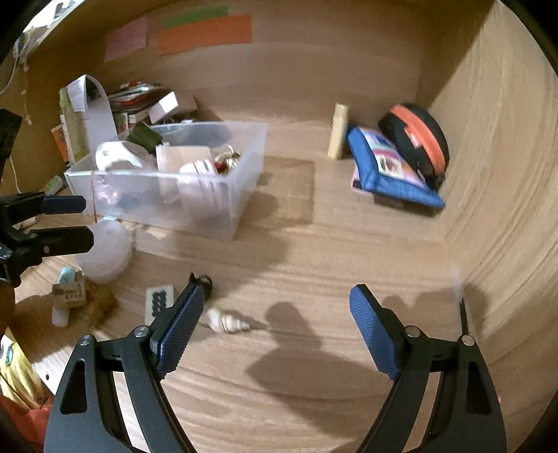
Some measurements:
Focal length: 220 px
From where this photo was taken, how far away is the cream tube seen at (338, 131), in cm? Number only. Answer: 32.1
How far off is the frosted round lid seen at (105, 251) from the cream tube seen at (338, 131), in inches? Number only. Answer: 14.3
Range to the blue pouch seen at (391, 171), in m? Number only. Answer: 0.227
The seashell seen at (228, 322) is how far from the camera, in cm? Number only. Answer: 13.6
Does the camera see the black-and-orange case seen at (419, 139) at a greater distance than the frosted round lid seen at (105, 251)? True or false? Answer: true
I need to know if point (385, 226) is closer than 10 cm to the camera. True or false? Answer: false
